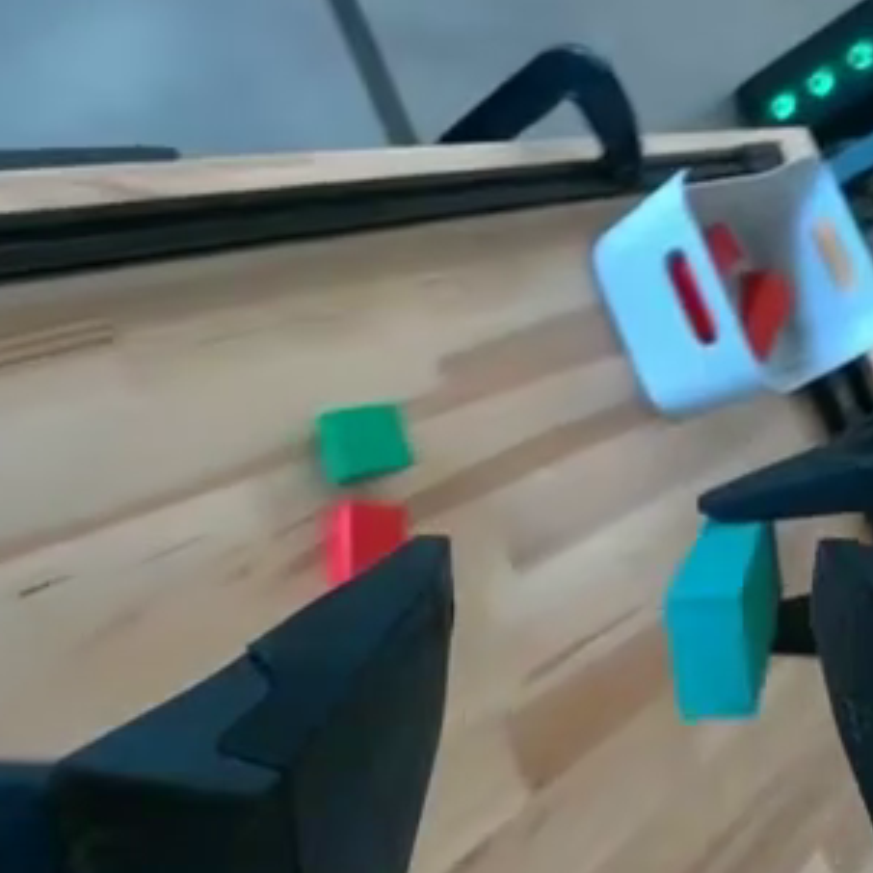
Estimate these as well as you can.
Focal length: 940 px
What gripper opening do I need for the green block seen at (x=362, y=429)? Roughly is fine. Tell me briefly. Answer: 0.04 m or so.
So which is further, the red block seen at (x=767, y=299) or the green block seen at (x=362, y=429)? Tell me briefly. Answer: Probably the red block.
